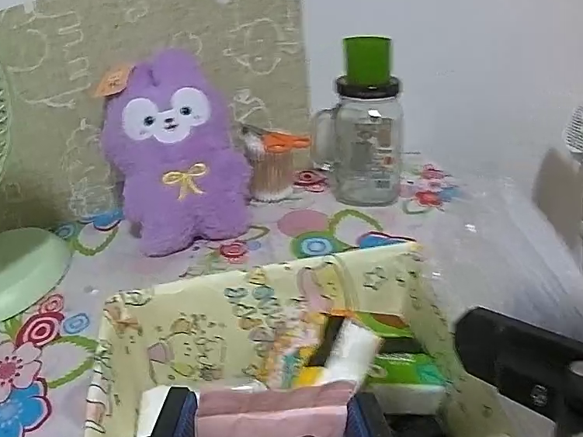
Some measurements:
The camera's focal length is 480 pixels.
> Which side edge of the image, left or right, would the purple plush reach first if pushed sideways along the shortest route out?
Left
> Working up from the photo's lower edge, would the purple plush be met later than the green lid?
No
> A graduated filter darkens the photo progressively toward its bottom edge. Which of the purple plush or the green lid gets darkened more?
The purple plush
> Would cropping away the left half of this picture keep the purple plush in view?
No
